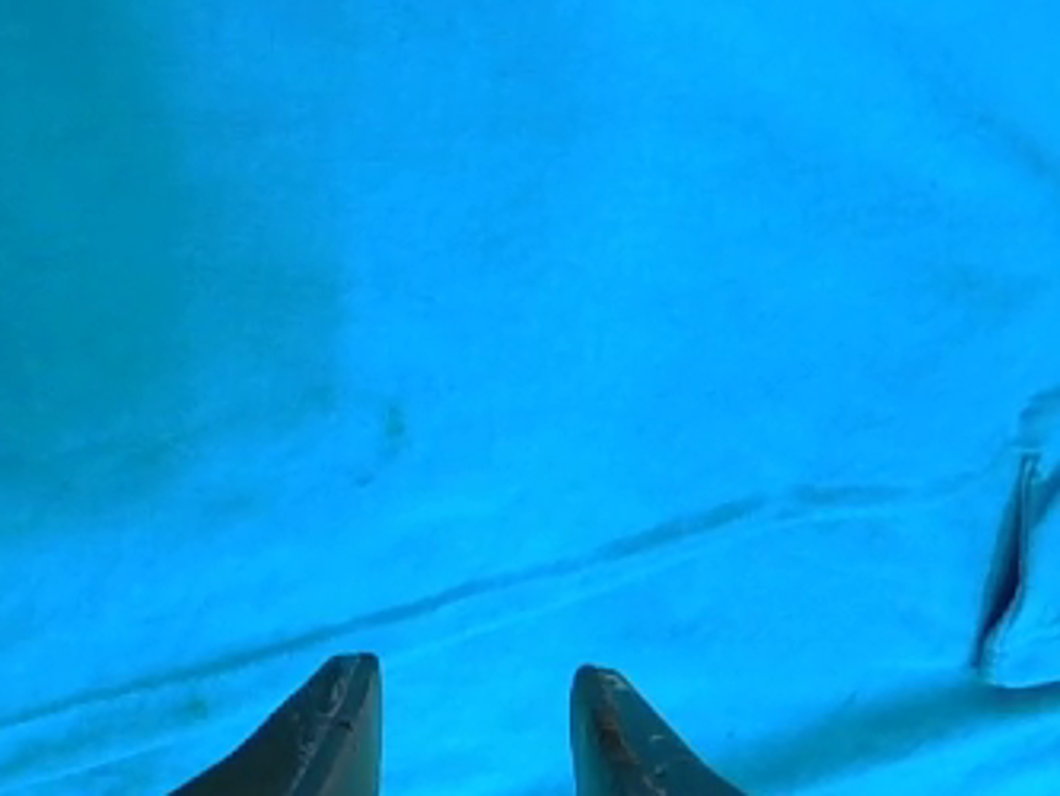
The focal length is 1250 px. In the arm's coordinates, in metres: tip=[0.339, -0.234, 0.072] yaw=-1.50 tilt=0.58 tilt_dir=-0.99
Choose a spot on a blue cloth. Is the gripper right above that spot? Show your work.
Blue cloth: at (81, 278)
Spot straight below the gripper: (300, 469)
Error right in the picture ≈ -0.026 m
Error up in the picture ≈ 0.037 m
Picture right, in the arm's axes = (cos(yaw), sin(yaw)) = (cos(-1.50), sin(-1.50)) = (0.071, -0.997)
Picture up, in the arm's axes = (-sin(yaw), cos(yaw)) = (0.997, 0.071)
Move = error right × picture right + error up × picture up = -0.026 × (0.071, -0.997) + 0.037 × (0.997, 0.071) = (0.035, 0.029) m
Target = tip + move = (0.339, -0.234) + (0.035, 0.029) = (0.374, -0.205) m
Length of the move = √(0.035² + 0.029²) = 0.045 m
Lined up (within 0.02 m)? 0.045 ≥ 0.02, so no
